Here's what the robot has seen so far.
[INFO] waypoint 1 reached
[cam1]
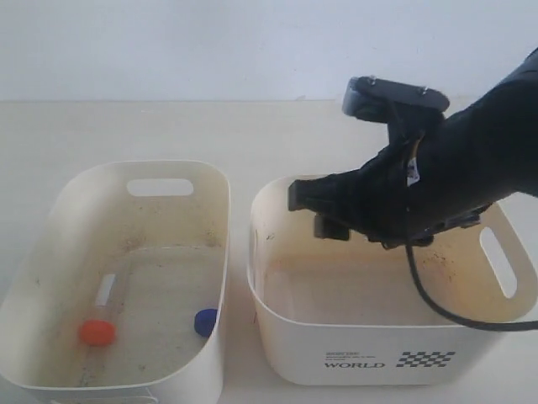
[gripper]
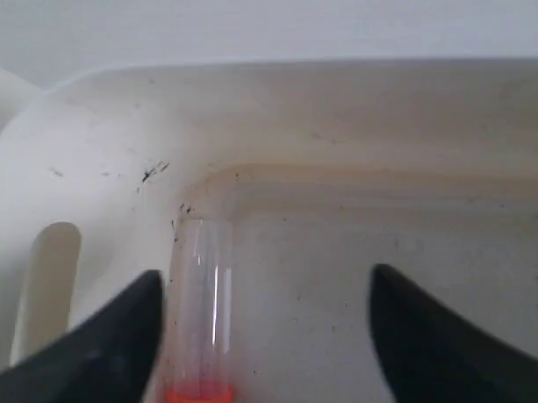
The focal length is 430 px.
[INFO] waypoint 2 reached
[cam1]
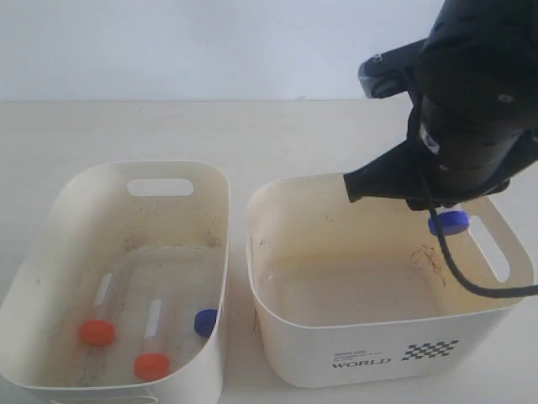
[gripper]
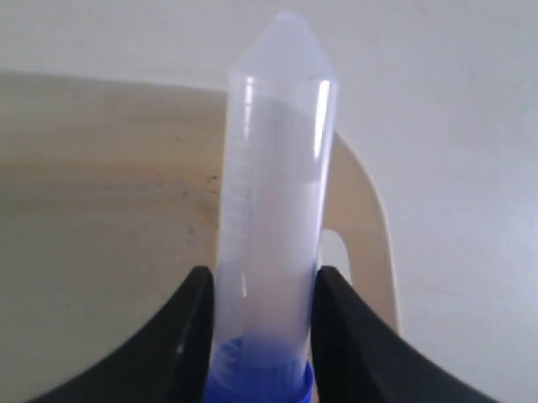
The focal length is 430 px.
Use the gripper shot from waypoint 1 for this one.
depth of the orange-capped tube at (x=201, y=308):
249 mm.
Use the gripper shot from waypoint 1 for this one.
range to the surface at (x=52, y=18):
313 mm.
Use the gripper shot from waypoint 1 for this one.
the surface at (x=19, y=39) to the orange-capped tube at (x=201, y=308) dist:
244 mm.
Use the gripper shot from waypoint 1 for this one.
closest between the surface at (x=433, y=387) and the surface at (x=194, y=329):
The surface at (x=433, y=387).
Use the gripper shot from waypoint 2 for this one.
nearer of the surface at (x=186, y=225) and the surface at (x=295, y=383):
The surface at (x=295, y=383).
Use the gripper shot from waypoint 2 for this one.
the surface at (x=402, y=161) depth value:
330 mm.
